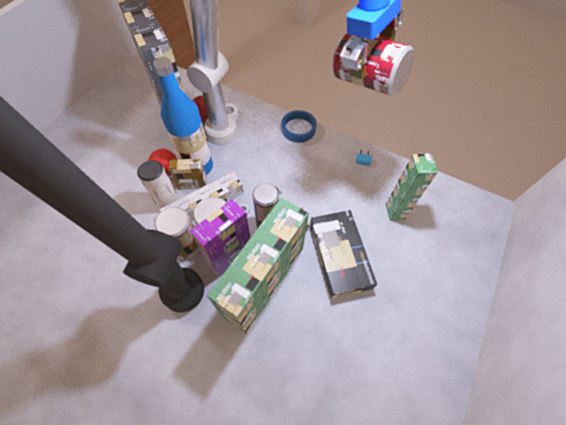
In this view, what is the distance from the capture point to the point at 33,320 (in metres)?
0.669

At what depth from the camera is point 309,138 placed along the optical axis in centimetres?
89.2

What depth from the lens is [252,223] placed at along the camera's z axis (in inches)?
30.63

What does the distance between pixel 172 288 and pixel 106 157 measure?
0.466 metres

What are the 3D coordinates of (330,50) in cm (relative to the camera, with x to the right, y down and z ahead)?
(34.1, -116.3, 242.5)

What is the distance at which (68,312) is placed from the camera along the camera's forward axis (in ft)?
2.223

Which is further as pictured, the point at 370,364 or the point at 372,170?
the point at 372,170

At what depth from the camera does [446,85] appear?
2263 mm

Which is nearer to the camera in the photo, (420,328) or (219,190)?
(420,328)

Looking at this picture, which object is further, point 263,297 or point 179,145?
point 179,145

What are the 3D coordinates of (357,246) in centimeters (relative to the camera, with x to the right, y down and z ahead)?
(15.8, 7.2, 71.2)

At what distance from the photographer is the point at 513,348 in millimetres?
551

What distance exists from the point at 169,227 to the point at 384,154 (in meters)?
0.566

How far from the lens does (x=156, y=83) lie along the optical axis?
688 millimetres

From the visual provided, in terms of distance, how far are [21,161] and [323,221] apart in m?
0.547

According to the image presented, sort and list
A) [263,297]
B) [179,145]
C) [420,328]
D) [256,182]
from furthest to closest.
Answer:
[256,182]
[179,145]
[420,328]
[263,297]

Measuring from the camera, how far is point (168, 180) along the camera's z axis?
723 millimetres

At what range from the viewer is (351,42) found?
47.4 cm

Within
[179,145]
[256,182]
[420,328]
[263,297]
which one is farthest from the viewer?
[256,182]

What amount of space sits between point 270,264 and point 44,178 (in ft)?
1.090

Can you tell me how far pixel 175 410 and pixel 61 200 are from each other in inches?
17.39

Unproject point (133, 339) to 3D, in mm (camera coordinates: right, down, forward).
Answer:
(-290, 247, 654)

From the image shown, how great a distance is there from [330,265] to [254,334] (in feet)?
0.669
